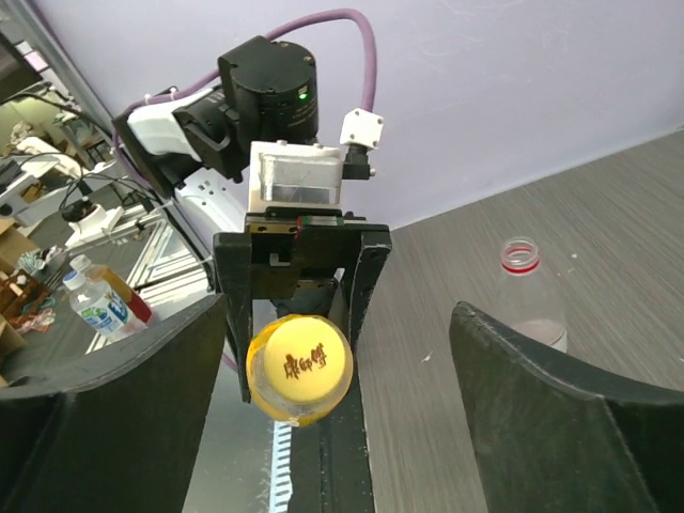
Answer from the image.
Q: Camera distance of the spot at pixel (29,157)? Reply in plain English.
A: I'd say 646 millimetres.
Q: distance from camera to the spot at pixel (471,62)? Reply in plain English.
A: Depth: 715 millimetres.
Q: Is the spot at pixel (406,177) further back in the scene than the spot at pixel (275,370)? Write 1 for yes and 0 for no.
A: 1
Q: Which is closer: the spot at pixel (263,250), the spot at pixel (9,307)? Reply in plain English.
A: It's the spot at pixel (263,250).
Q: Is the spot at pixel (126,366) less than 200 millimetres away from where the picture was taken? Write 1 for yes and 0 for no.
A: 1
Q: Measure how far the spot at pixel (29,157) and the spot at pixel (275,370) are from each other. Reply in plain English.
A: My estimate is 711 millimetres.
